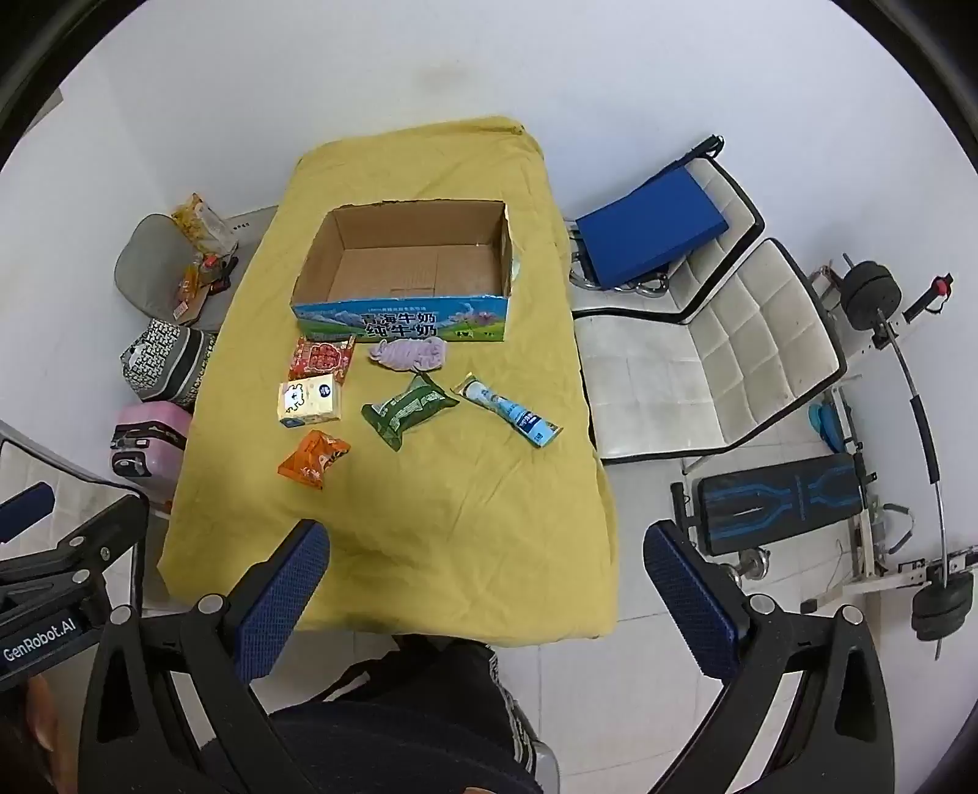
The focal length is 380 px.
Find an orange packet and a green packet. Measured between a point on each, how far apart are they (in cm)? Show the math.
Orange packet: pixel (312, 458), depth ≈ 46.5 cm
Green packet: pixel (406, 409), depth ≈ 50.2 cm
Offset across the image ≈ 14.1 cm
Depth offset = 50.2 − 46.5 = 3.7 cm
Total distance = √(offset across the image² + depth offset²) = √(14.1² + 3.7²) = 14.6 cm
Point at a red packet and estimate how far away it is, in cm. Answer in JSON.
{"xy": [321, 358], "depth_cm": 56.0}
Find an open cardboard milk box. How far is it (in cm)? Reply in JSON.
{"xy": [403, 321], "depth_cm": 54.5}
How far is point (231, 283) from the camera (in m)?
1.066
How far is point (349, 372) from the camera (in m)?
0.572
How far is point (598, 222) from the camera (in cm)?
106.9
